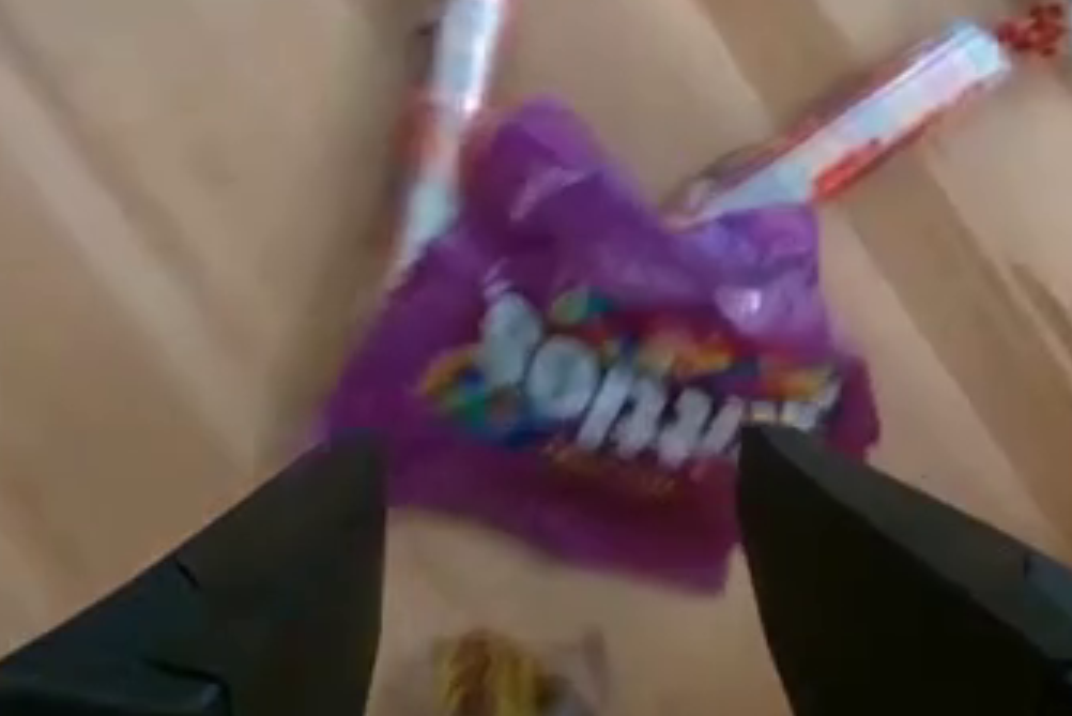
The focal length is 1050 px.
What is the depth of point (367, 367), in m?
0.15
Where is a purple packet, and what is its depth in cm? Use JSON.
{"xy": [617, 380], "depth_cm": 14.0}
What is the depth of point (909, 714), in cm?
7.3
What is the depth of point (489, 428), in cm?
14.6
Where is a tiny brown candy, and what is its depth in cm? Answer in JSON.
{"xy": [518, 711], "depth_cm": 15.9}
